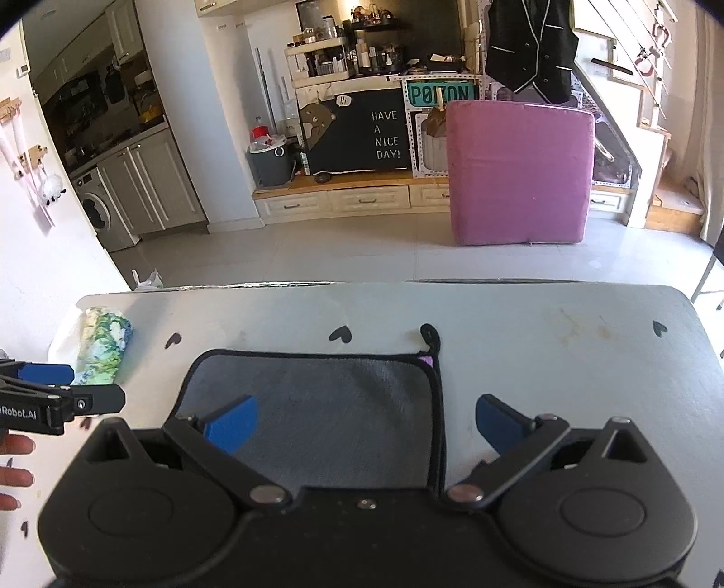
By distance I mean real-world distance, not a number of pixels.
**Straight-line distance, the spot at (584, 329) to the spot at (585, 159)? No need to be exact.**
147 centimetres.

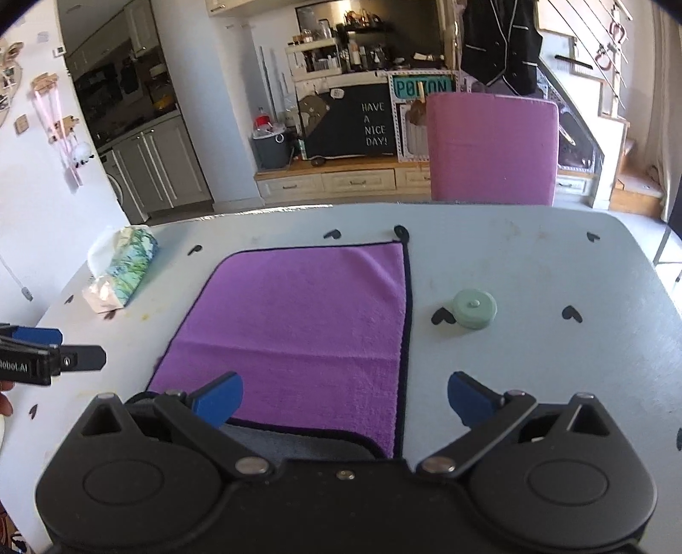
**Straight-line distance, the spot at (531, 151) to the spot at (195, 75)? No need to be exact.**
215 centimetres.

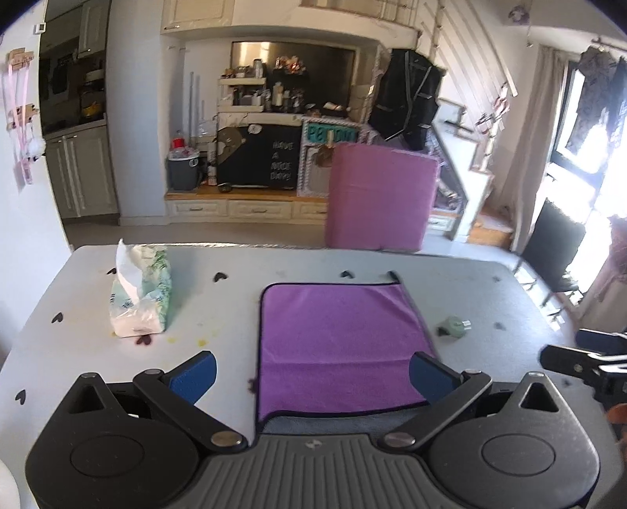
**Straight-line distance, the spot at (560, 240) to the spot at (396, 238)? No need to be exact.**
118 centimetres.

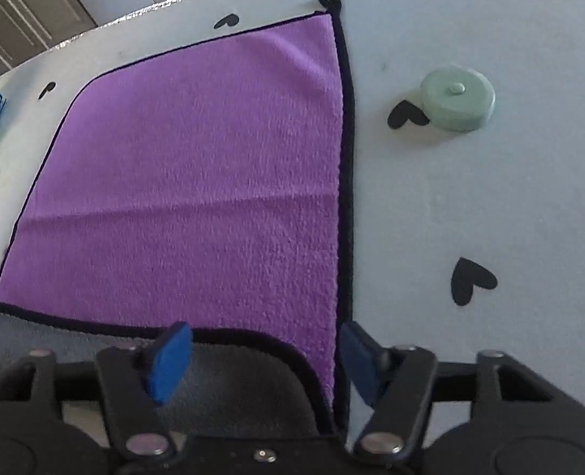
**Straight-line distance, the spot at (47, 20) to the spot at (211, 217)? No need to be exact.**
260 centimetres.

